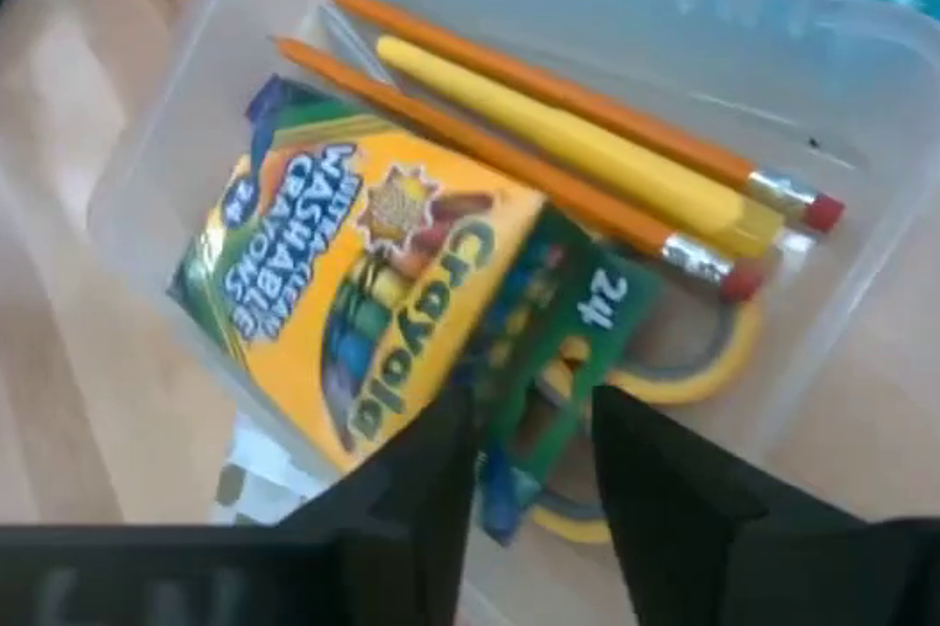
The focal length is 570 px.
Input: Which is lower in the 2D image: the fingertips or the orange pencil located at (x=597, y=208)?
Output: the fingertips
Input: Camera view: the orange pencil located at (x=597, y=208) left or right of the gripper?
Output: right
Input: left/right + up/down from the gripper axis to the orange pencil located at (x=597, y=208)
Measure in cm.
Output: right 1.5; up 3.2
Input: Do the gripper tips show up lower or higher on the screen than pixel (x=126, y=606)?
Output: higher
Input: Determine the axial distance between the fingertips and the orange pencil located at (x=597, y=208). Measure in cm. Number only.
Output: 3.5
